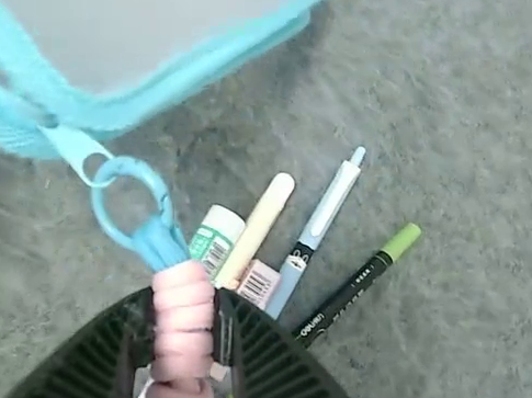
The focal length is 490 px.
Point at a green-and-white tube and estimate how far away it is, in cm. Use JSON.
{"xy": [215, 239], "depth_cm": 23.4}
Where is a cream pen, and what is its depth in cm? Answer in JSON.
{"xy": [255, 223], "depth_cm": 24.7}
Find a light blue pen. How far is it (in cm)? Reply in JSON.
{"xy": [319, 223], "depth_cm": 25.7}
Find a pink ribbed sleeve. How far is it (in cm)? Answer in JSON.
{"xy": [181, 337], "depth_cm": 12.5}
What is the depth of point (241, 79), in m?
0.26
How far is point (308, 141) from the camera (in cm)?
26.9
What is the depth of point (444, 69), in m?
0.30
